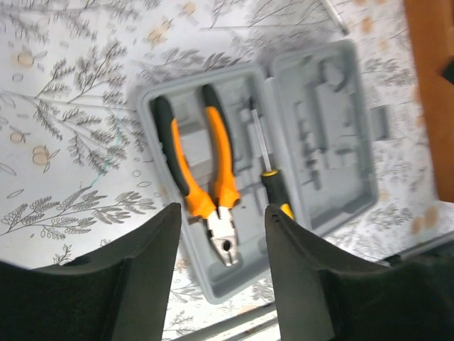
Which direction, right or left, gets the pliers @ (201, 205) over to the shallow grey plastic tray @ (327, 131)?
(1) left
(2) right
(2) right
i'm wondering: would 110 mm forward leave the fingertips short of the black-and-yellow screwdriver @ (273, 182)?
(1) No
(2) Yes
(1) No
Is the black-and-yellow screwdriver @ (273, 182) to be moved right or left in the image to line up with the gripper, which stays still?
(1) left
(2) right
(1) left
Hey, if I nudge the gripper 80 mm forward, are the fingertips going to end up past the shallow grey plastic tray @ (327, 131)?
(1) No
(2) Yes
(1) No
fingertips past the pliers @ (201, 205) after moving the gripper 22 mm forward?
(1) Yes
(2) No
(2) No
